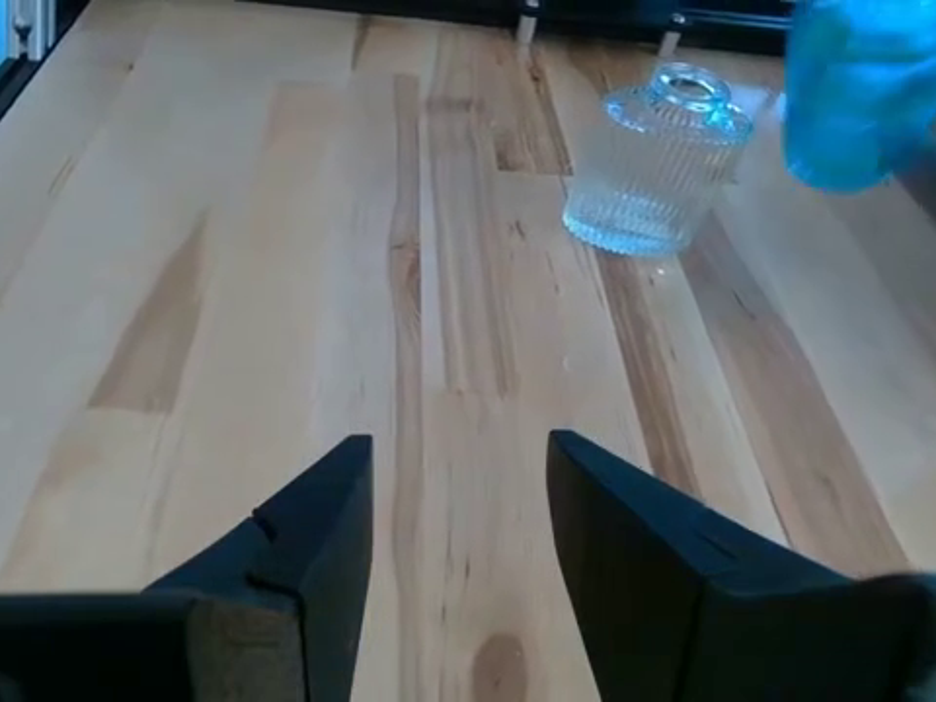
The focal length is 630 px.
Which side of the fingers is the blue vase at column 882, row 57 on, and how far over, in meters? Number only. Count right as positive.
+0.177

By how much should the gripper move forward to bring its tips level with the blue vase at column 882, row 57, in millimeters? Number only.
174

